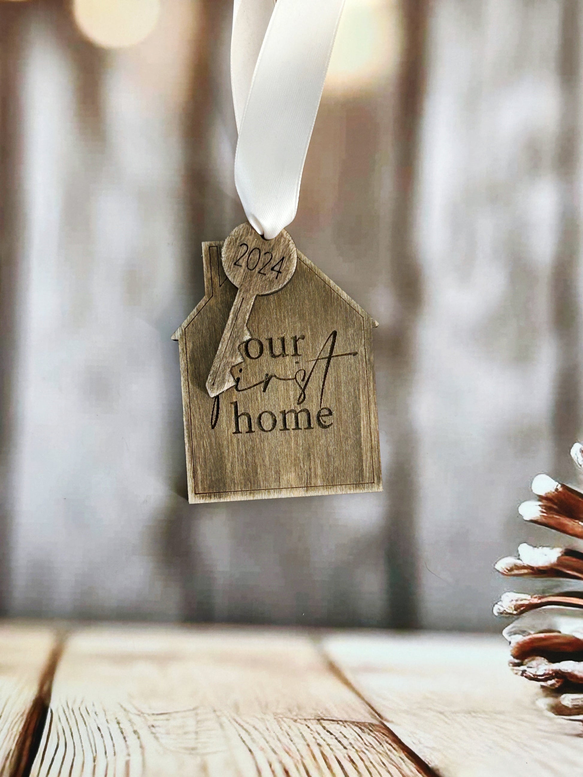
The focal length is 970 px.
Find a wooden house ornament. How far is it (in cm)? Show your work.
Location: (280, 393)
Endpoints: (287, 495), (298, 253)
Size in pixels = sqrt((298 - 287)^2 + (495 - 253)^2) = 242 px
True size ≈ 8.4 cm
Depth = focal length * true size / size in pixels = 970 * 8.4 / 242 = 33.7 cm
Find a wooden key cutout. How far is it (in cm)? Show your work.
Location: (250, 284)
Endpoints: (213, 395), (283, 229)
Size in pixels = sqrt((283 - 213)^2 + (395 - 229)^2) = 180 px
True size ≈ 6.2 cm
Depth = focal length * true size / size in pixels = 970 * 6.2 / 180 = 33.4 cm
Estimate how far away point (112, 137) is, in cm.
35.0
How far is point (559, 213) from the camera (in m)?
0.351
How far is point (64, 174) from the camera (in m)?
0.351
